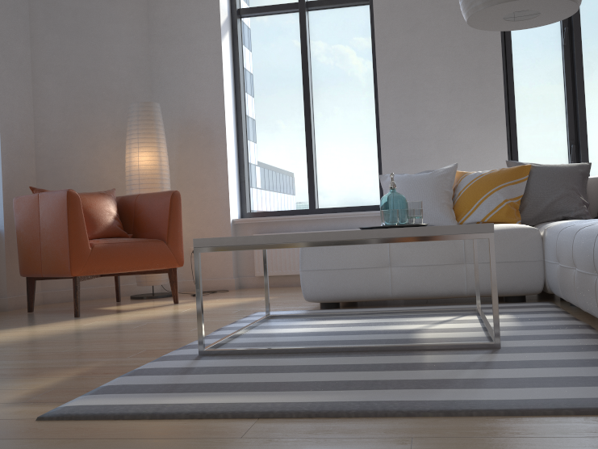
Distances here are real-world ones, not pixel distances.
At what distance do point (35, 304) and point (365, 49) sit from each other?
11.4 ft

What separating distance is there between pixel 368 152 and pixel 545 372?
442cm

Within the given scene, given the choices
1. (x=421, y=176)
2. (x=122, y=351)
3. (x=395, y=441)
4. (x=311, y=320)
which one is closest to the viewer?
(x=395, y=441)

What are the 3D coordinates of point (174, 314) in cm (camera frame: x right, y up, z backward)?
(-74, -54, -431)

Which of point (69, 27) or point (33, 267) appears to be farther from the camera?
point (69, 27)

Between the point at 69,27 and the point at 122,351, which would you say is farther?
the point at 69,27

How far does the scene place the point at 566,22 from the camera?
5962 millimetres

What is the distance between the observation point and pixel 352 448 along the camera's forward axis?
57.5 inches

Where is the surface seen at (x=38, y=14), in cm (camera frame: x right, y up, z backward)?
(-206, 166, -570)

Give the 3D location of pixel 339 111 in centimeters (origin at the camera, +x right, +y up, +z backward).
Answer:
(36, 101, -637)

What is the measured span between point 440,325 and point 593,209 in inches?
80.6

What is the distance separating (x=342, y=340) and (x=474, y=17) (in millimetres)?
1760

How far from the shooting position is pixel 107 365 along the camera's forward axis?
263cm

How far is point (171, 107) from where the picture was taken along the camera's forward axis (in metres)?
6.17

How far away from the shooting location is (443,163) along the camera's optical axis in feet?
18.8

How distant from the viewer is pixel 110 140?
5985 millimetres

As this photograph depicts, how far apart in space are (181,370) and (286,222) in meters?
3.80

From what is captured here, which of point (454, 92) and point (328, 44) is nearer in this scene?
point (454, 92)

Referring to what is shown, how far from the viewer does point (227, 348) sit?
9.16 feet

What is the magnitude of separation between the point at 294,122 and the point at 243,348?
3.93 metres

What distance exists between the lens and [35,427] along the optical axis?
178cm

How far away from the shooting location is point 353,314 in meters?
3.63

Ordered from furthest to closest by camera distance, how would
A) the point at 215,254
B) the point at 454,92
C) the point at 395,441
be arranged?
the point at 215,254
the point at 454,92
the point at 395,441
